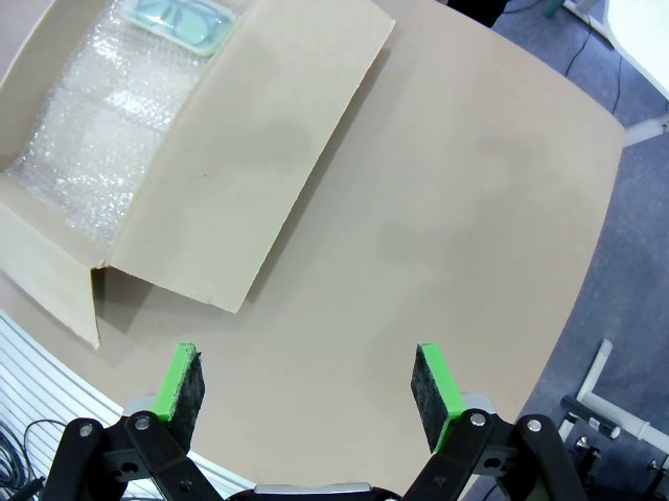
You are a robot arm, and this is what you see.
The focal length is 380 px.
The camera's distance to the point at <203, 139> comes out to 28.5 cm.
The estimated distance from the point at <159, 125> to the point at <203, 139> is 12.1 cm.
The distance between the lens and the point at <486, 77> is 37.2 cm.
The camera's distance to the point at <159, 125> comes out to 36.2 cm.
A string stretched from the point at <335, 121> to the point at <83, 20> would measure 35.9 cm.
